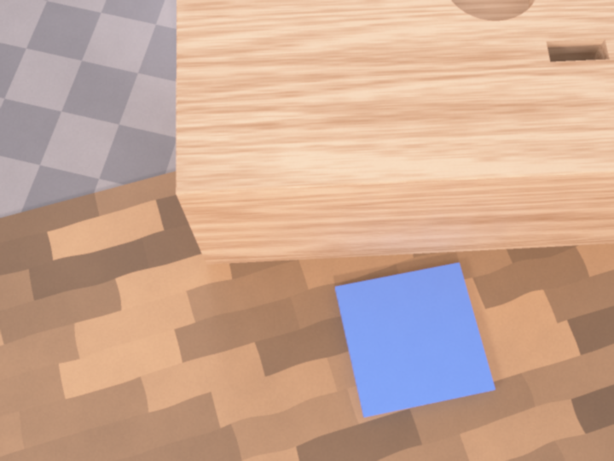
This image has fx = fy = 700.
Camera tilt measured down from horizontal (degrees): 71°
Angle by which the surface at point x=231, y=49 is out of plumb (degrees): 90°
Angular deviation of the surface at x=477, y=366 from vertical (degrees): 90°
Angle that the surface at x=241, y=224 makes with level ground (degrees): 90°
